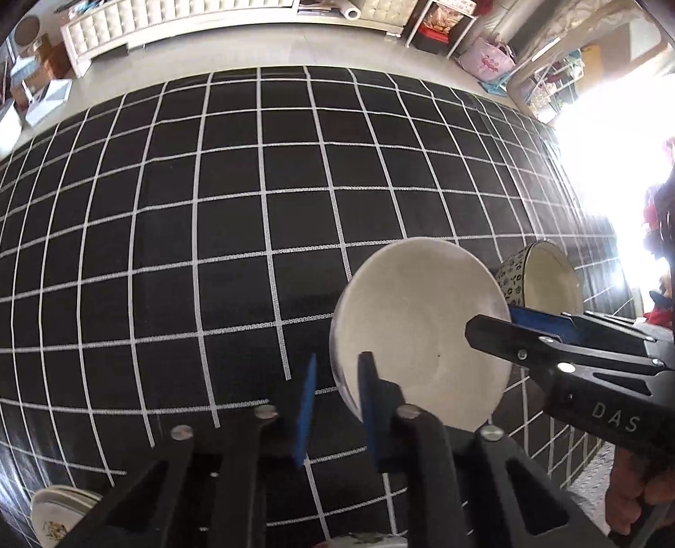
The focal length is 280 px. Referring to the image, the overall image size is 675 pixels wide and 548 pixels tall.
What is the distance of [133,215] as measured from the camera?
0.166 m

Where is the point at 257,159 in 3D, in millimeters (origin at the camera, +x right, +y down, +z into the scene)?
(-64, -92, 202)

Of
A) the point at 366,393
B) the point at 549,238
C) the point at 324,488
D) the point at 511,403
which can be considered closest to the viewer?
the point at 366,393

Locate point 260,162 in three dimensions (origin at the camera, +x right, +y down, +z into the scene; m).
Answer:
(-0.061, -0.090, 0.202)

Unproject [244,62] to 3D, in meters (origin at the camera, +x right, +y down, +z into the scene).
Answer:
(-0.356, -0.828, 0.797)

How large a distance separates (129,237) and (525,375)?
1.203ft

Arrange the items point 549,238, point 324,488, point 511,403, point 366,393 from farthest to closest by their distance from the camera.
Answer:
point 549,238, point 511,403, point 324,488, point 366,393

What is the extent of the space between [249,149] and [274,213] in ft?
0.216

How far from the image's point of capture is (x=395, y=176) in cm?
22.9

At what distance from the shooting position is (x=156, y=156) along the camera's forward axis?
182 mm

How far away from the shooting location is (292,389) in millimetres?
92

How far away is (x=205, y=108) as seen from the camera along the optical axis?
0.205 meters

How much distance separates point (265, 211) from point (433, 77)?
1382 millimetres

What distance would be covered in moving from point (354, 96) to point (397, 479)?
0.353 meters

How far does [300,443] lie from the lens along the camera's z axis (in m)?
0.070

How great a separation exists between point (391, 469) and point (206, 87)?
0.323 m

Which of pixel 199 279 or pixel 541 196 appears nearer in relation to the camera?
pixel 199 279

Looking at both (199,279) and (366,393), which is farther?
(199,279)

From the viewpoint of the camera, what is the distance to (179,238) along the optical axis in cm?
17.1

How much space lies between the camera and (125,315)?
148 millimetres

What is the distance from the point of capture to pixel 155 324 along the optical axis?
0.153m

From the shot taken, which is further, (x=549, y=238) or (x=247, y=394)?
(x=549, y=238)

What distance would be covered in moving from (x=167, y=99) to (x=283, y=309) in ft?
0.801
